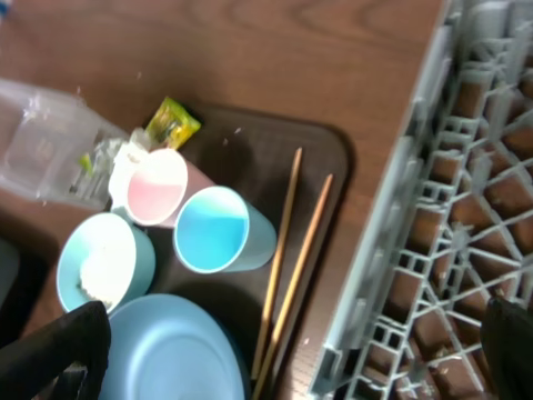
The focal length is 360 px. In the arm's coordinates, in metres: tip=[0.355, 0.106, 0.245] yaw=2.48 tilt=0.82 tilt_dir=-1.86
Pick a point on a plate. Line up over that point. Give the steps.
Plate: at (172, 355)
Spot straight below the gripper: (399, 322)
Error right in the picture ≈ -0.238 m
Error up in the picture ≈ -0.037 m
Picture right, in the arm's axes = (cos(yaw), sin(yaw)) = (cos(2.48), sin(2.48)) = (-0.789, 0.614)
Picture up, in the arm's axes = (-sin(yaw), cos(yaw)) = (-0.614, -0.789)
Move = error right × picture right + error up × picture up = -0.238 × (-0.789, 0.614) + (-0.037) × (-0.614, -0.789) = (0.210, -0.117) m
Target = tip + move = (0.355, 0.106) + (0.210, -0.117) = (0.565, -0.011) m
Length of the move = √(0.210² + (-0.117)²) = 0.240 m
Lined up before moving (within 0.02 m)? 0.240 ≥ 0.02, so no
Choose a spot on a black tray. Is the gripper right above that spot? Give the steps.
Black tray: at (241, 149)
Spot straight below the gripper: (399, 322)
Error right in the picture ≈ -0.167 m
Error up in the picture ≈ 0.190 m
Picture right, in the arm's axes = (cos(yaw), sin(yaw)) = (cos(2.48), sin(2.48)) = (-0.789, 0.614)
Picture up, in the arm's axes = (-sin(yaw), cos(yaw)) = (-0.614, -0.789)
Move = error right × picture right + error up × picture up = -0.167 × (-0.789, 0.614) + 0.190 × (-0.614, -0.789) = (0.015, -0.252) m
Target = tip + move = (0.355, 0.106) + (0.015, -0.252) = (0.370, -0.146) m
Length of the move = √(0.015² + (-0.252)²) = 0.252 m
Lined up (within 0.02 m)? 0.252 ≥ 0.02, so no
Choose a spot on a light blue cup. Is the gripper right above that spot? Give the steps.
Light blue cup: at (224, 232)
Spot straight below the gripper: (399, 322)
Error right in the picture ≈ -0.163 m
Error up in the picture ≈ 0.084 m
Picture right, in the arm's axes = (cos(yaw), sin(yaw)) = (cos(2.48), sin(2.48)) = (-0.789, 0.614)
Picture up, in the arm's axes = (-sin(yaw), cos(yaw)) = (-0.614, -0.789)
Move = error right × picture right + error up × picture up = -0.163 × (-0.789, 0.614) + 0.084 × (-0.614, -0.789) = (0.077, -0.166) m
Target = tip + move = (0.355, 0.106) + (0.077, -0.166) = (0.432, -0.060) m
Length of the move = √(0.077² + (-0.166)²) = 0.183 m
Lined up (within 0.02 m)? 0.183 ≥ 0.02, so no
